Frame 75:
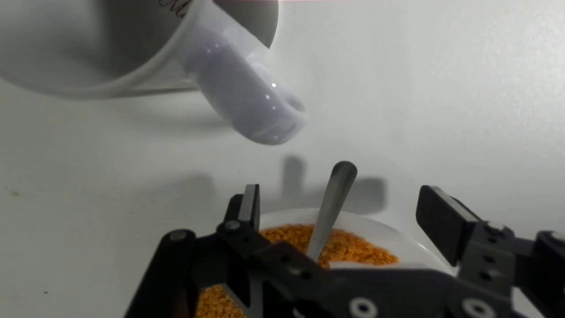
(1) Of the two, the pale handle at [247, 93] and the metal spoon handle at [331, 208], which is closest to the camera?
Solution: The pale handle.
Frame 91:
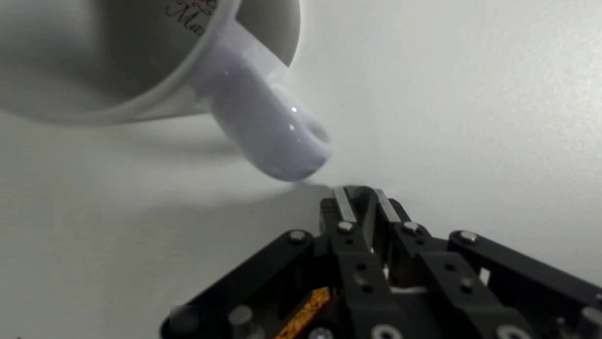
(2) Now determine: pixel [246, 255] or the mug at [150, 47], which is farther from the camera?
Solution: Pixel [246, 255].
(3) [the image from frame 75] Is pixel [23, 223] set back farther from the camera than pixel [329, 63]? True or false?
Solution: True.
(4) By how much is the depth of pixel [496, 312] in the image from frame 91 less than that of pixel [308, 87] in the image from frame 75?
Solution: 3.6 inches.
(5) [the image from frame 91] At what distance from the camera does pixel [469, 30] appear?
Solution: About 6.0 inches.
